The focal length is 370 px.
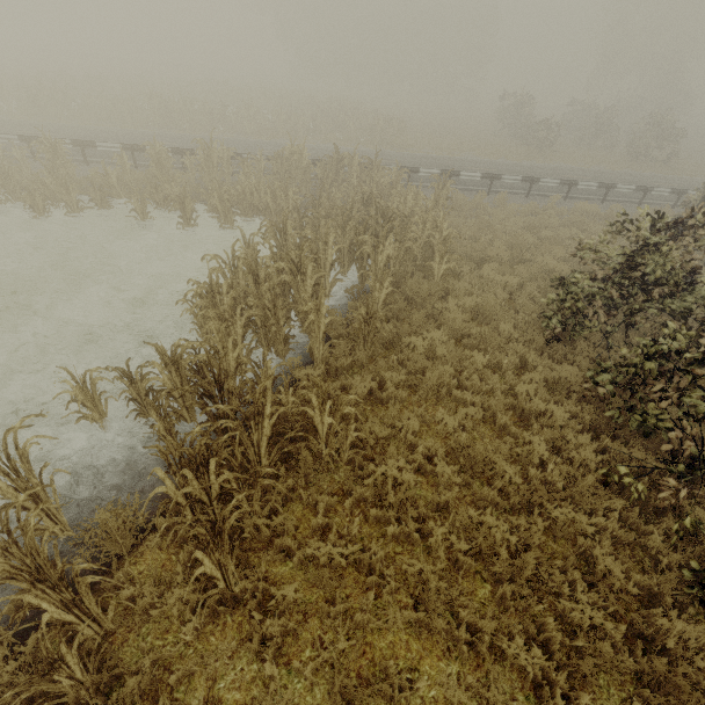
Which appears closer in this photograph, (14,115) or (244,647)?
(244,647)

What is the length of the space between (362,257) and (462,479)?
6.38 m

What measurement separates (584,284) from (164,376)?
8031 mm

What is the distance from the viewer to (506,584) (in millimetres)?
4265

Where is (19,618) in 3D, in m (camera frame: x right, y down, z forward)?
(-3.25, 2.60, 3.65)

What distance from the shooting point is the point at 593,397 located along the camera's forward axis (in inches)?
254

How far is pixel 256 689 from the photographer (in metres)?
3.73

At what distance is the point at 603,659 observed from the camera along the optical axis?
3.91 metres

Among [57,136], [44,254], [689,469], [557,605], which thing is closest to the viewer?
[557,605]

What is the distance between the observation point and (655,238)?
672 cm

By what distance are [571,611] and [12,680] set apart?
5.65 m

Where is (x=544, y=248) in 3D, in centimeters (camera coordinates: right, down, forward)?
(636, -343, 1218)

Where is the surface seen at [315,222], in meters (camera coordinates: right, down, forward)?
(-1.09, -3.96, 11.32)

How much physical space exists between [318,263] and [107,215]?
968 cm

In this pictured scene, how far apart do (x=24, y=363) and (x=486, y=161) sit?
2491 centimetres

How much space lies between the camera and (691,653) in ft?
12.7

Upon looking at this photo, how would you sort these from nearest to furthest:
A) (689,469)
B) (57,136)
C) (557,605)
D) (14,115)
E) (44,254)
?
(557,605), (689,469), (44,254), (57,136), (14,115)

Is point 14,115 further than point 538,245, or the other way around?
point 14,115

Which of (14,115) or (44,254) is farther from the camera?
(14,115)

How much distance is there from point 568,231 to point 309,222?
1029cm
